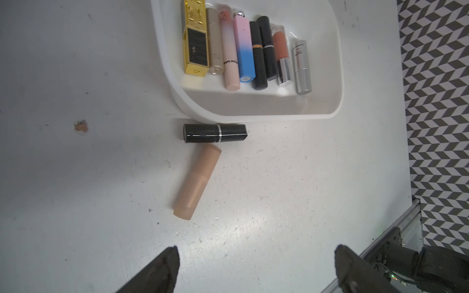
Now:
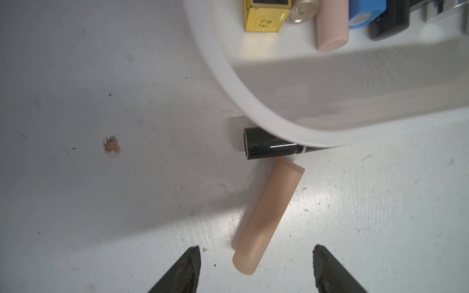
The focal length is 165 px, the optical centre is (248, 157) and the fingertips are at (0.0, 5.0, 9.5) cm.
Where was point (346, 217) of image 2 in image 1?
[252, 188]
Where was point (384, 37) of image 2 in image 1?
[259, 89]
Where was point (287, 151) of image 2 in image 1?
[210, 138]
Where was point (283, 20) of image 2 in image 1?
[206, 71]
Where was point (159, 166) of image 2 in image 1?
[119, 144]
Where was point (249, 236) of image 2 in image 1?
[186, 192]
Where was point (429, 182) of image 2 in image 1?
[296, 168]
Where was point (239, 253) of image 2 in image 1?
[178, 207]
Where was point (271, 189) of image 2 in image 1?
[201, 163]
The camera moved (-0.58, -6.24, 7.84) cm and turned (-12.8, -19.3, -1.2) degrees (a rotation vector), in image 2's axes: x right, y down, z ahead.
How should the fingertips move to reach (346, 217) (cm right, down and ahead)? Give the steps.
Same point in image 1: (252, 188)
Lens distortion: small
Without the rotation = (252, 188) rotated by (12.8, 19.3, 1.2) degrees = (310, 152)
Shift in y = 152 - 217 = -65 px
Pixels from centre = 152 - 157 = -5 px
Depth = (focal length · move down - pixels from centre · move ahead) / shift = (165 · (-6.24) - (-5) · 7.84) / (-65) = (-1029.6 - (-39.2)) / (-65) = -990.4 / (-65) = 15.2 cm
Right of the camera ≈ 9.0 cm
Down from the camera ≈ 5.1 cm
From the fingertips = (right, down, depth) - fingertips = (9.0, 5.1, 15.2) - (0.0, 5.0, 9.5) = (9.0, 0.1, 5.7) cm
Between the fingers? no
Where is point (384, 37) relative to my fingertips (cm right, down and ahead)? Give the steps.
Same point in image 1: (259, 89)
Lens distortion: small
Without the rotation = (259, 89) rotated by (12.8, 19.3, 1.2) degrees = (327, 32)
Shift in x = 327 - 384 = -57 px
Pixels from centre = 327 - 248 = 79 px
Depth = (focal length · move right - pixels from centre · move ahead) / shift = (165 · (-0.58) - 79 · 7.84) / (-57) = (-95.7 - 619.36) / (-57) = -715.06 / (-57) = 12.5 cm
Right of the camera ≈ 10.3 cm
Down from the camera ≈ -8.6 cm
From the fingertips = (right, down, depth) - fingertips = (10.3, -8.6, 12.5) - (0.0, 5.0, 9.5) = (10.3, -13.6, 3.0) cm
Between the fingers? no
